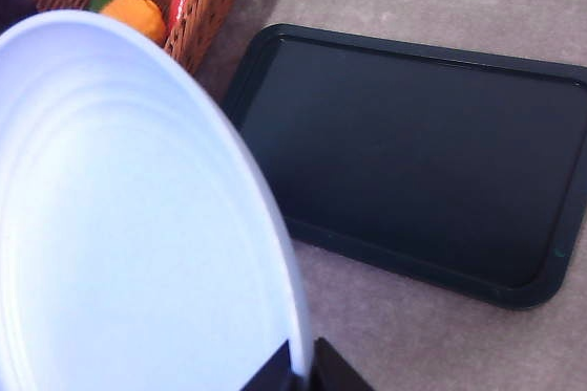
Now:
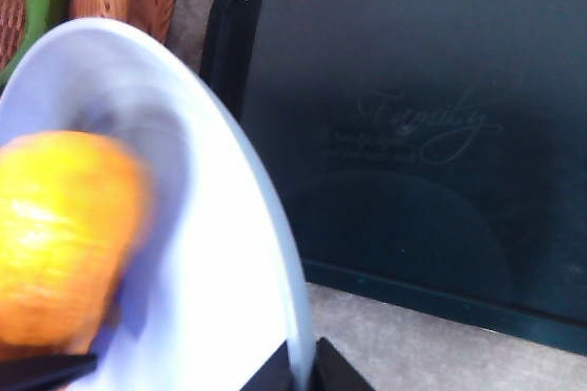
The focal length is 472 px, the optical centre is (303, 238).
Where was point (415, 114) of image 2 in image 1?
[385, 139]
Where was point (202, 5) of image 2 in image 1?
[241, 36]
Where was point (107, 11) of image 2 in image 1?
[188, 13]
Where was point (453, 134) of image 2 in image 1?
[407, 155]
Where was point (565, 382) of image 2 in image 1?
[449, 311]
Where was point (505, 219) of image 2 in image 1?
[430, 210]
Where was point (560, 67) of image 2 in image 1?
[475, 130]
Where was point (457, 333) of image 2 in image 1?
[387, 278]
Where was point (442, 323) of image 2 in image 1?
[378, 271]
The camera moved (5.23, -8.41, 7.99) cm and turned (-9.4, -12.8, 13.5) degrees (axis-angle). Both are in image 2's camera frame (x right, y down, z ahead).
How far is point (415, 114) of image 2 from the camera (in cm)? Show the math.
Match in image 1: (385, 139)
Lens distortion: small
With the camera's turn undone = (385, 139) rotated by (9.4, 12.8, -13.5) degrees = (468, 13)
Disparity in y = 13 - 114 = -101 px
Pixels from centre = 13 - 238 = -225 px
Depth = (focal length * move down - pixels from centre * move ahead) / disparity = (472 * (-8.41) - (-225) * 7.99) / (-101) = (-3969.52 - (-1797.75)) / (-101) = -2171.77 / (-101) = 21.5 cm
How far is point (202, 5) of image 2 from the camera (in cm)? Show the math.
Match in image 1: (241, 36)
Lens distortion: small
With the camera's turn undone = (241, 36) rotated by (9.4, 12.8, -13.5) degrees = (287, -49)
Disparity in x = 287 - 202 = 85 px
Pixels from centre = 287 - 303 = -16 px
Depth = (focal length * move right - pixels from centre * move ahead) / disparity = (472 * 5.23 - (-16) * 7.99) / 85 = (2468.56 - (-127.84)) / 85 = 2596.4 / 85 = 30.5 cm
